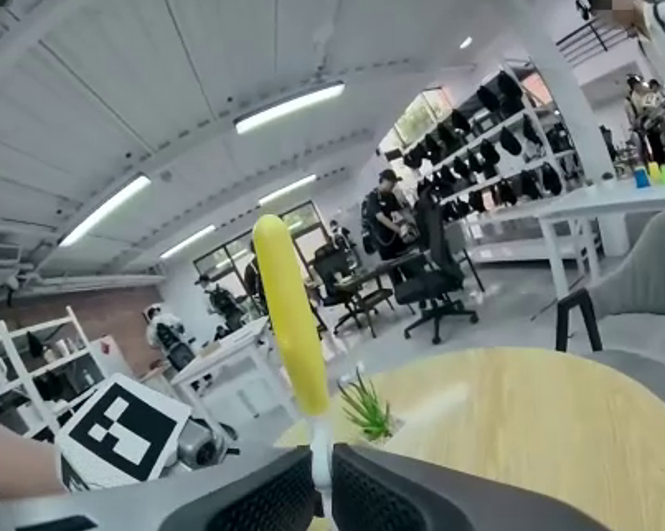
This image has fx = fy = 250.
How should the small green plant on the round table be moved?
Lift it gently from its base rather than pulling on its thin leaves.
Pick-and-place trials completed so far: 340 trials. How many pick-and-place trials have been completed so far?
340 trials have been completed so far.
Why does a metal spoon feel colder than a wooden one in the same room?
Metal conducts heat away from your hand faster than wood does.
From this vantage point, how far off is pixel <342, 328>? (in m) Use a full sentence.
Along the camera's viewing axis, pixel <342, 328> is 3.37m out.
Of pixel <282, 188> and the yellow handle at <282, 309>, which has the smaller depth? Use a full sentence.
In this photo, of pixel <282, 188> and the yellow handle at <282, 309>, the one closer to the camera is the yellow handle at <282, 309>.
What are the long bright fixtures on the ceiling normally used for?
Lighting the room
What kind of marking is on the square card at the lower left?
It has a black square with a blocky white pattern inside it, on a white background.
